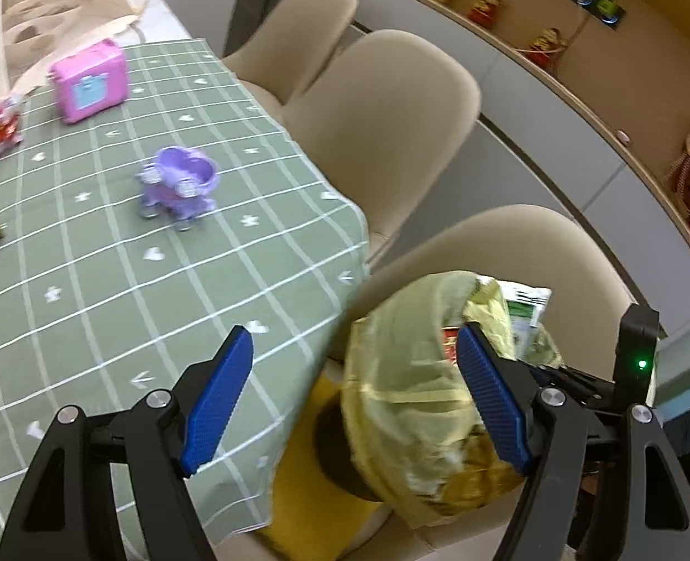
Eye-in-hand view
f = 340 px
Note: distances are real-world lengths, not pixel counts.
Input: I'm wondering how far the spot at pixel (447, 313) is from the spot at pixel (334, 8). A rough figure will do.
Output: The Euclidean distance from the spot at pixel (334, 8) to the spot at pixel (447, 313) measures 96 centimetres.
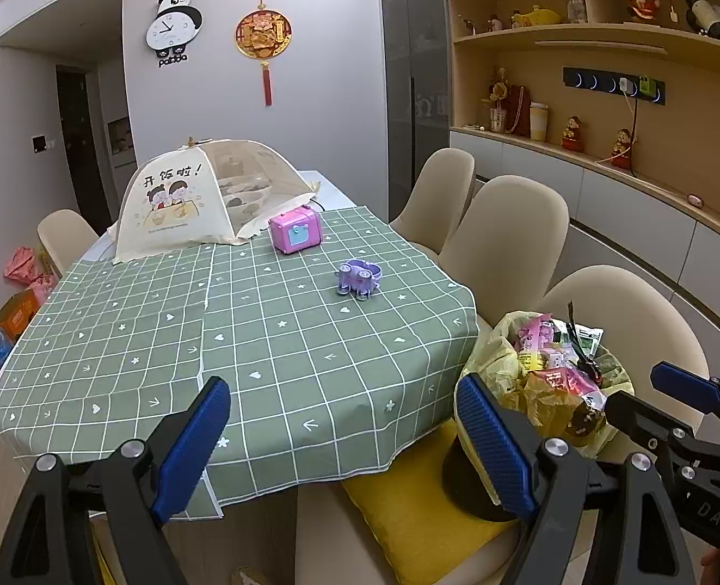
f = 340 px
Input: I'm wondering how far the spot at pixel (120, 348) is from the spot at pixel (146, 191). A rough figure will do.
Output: The Euclidean distance from the spot at pixel (146, 191) to the spot at pixel (120, 348) measures 50 centimetres.
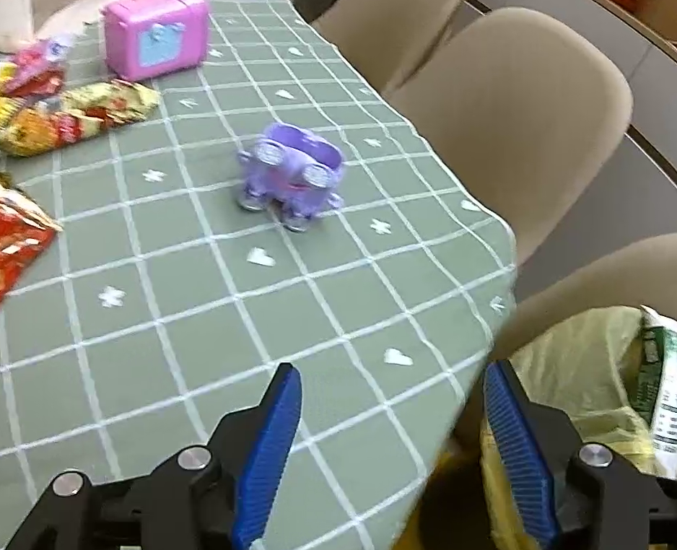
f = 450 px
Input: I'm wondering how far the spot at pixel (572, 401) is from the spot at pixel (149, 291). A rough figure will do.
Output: The Euclidean distance from the spot at pixel (149, 291) to the spot at pixel (572, 401) measures 27 centimetres.
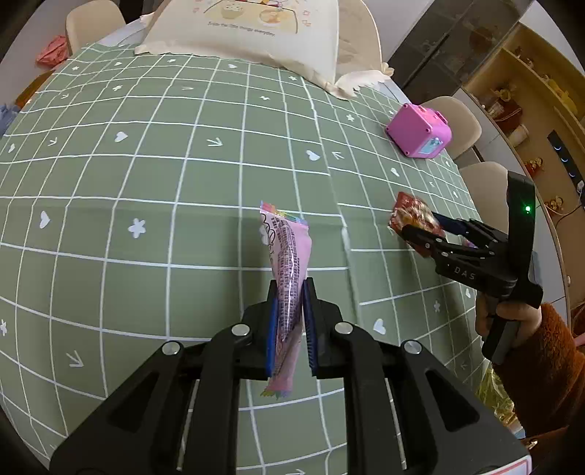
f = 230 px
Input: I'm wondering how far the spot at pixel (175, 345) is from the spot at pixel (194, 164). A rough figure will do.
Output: The Euclidean distance from the spot at pixel (194, 164) to the spot at pixel (175, 345) measures 15 centimetres.
